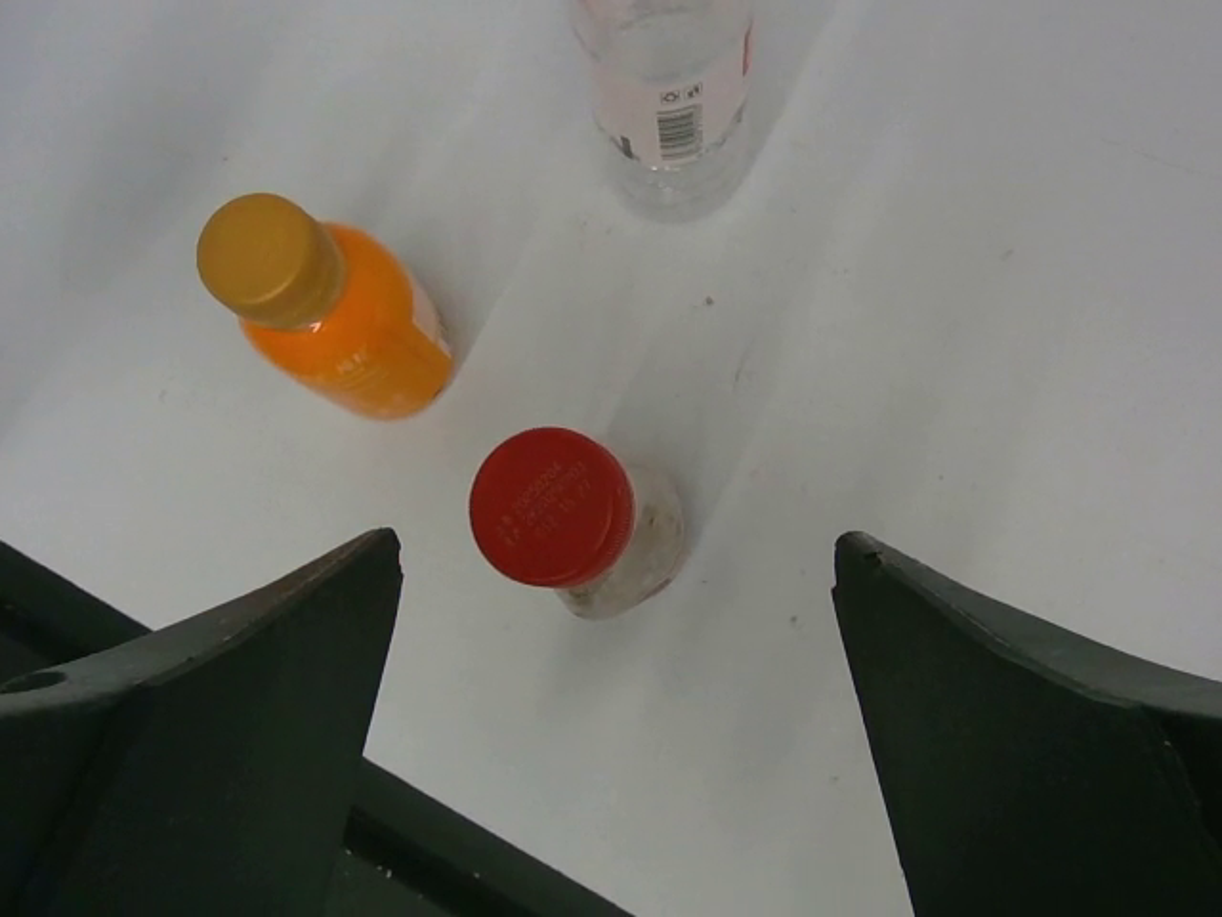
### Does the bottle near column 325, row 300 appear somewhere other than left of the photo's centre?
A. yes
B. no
B

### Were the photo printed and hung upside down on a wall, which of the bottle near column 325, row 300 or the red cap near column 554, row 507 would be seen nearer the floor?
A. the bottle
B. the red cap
A

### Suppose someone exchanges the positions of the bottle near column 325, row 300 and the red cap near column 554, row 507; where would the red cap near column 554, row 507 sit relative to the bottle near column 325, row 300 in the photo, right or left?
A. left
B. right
A

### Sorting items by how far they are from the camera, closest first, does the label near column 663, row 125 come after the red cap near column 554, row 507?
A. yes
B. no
A

